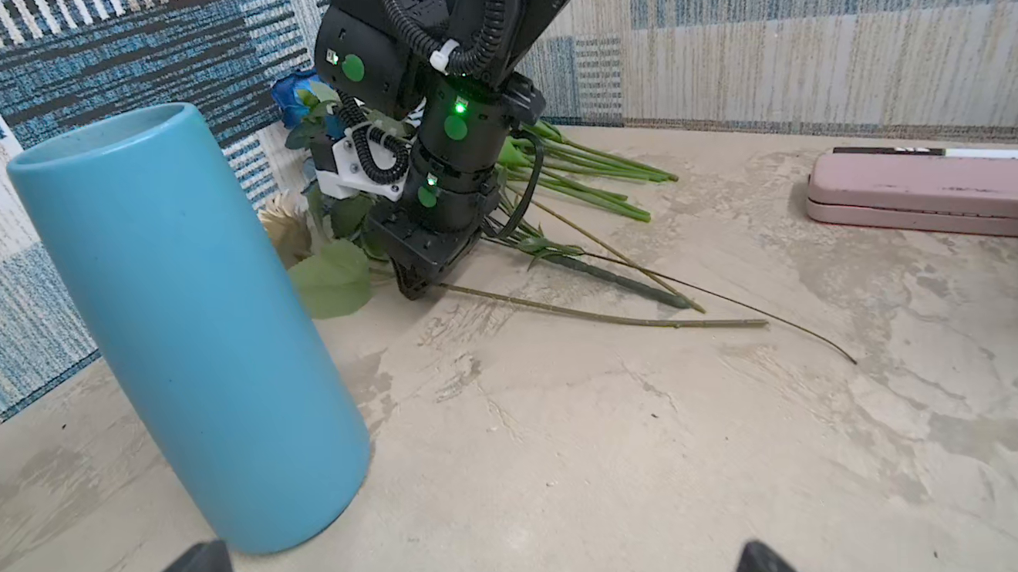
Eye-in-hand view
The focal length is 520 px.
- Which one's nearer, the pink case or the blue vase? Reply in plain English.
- Between the pink case and the blue vase, the one more in the foreground is the blue vase.
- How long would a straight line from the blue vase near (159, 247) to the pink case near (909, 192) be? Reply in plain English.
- The Euclidean distance from the blue vase near (159, 247) to the pink case near (909, 192) measures 0.499 metres.
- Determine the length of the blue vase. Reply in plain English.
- The longest measurement of the blue vase is around 0.223 metres.
